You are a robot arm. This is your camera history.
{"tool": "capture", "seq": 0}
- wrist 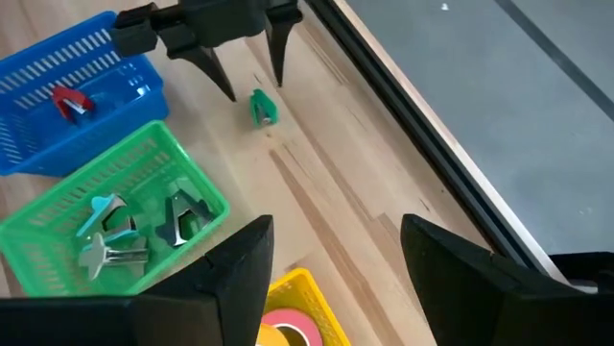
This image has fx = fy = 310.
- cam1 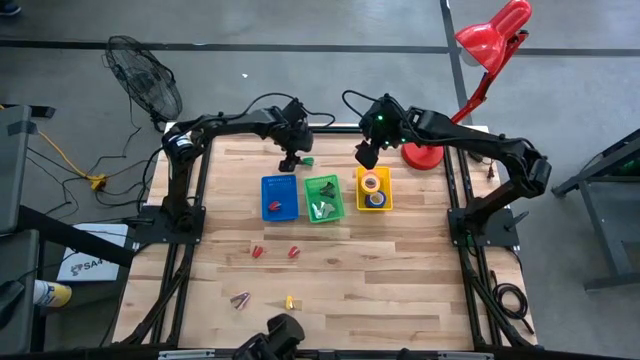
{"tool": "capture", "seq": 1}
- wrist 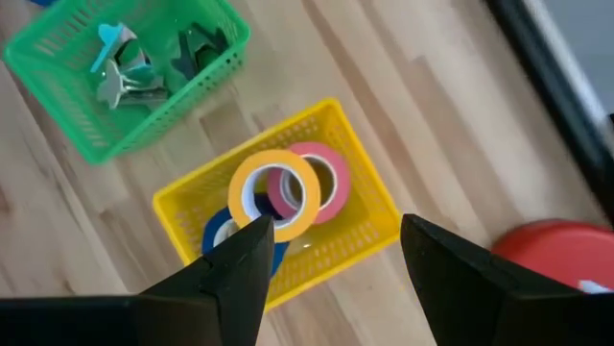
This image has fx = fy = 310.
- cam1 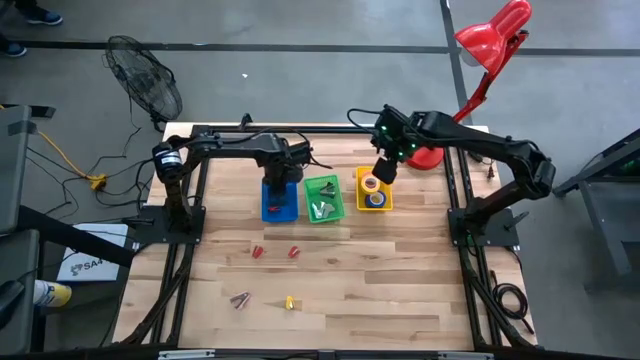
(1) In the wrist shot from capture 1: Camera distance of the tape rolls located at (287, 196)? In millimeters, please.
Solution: 229 mm
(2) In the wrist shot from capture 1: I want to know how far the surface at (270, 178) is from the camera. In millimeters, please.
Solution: 226 mm
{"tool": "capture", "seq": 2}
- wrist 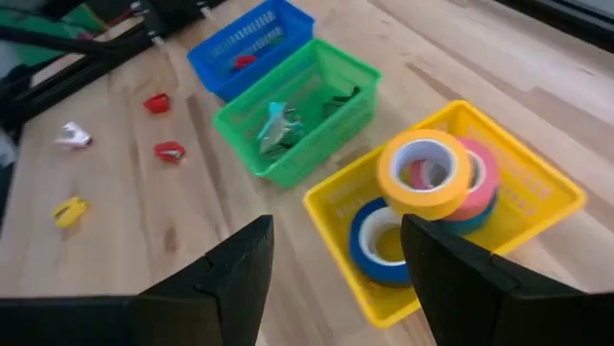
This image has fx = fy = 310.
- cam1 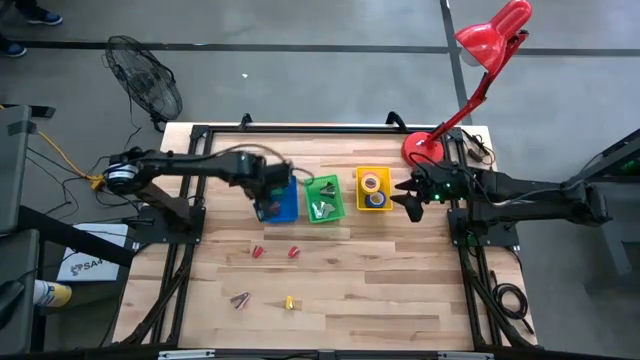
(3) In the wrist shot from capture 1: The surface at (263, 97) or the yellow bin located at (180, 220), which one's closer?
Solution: the yellow bin located at (180, 220)
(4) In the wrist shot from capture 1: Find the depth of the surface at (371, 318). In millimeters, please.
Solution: 277 mm
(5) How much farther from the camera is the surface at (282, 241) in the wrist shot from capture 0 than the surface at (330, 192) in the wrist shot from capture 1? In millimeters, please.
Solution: 70 mm
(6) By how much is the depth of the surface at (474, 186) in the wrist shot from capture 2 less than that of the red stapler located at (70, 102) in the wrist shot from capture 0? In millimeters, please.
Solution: 104 mm
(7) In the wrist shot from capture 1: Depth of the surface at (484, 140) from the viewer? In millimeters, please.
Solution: 276 mm
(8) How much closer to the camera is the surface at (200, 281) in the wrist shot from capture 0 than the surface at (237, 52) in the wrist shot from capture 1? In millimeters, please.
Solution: 169 mm
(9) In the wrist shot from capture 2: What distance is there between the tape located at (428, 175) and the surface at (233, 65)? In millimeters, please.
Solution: 344 mm
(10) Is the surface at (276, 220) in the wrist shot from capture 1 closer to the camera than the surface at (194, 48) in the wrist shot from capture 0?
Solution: yes
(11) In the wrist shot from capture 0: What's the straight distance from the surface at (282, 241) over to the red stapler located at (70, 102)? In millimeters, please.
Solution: 266 mm
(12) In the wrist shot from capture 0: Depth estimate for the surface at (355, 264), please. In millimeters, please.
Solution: 296 mm
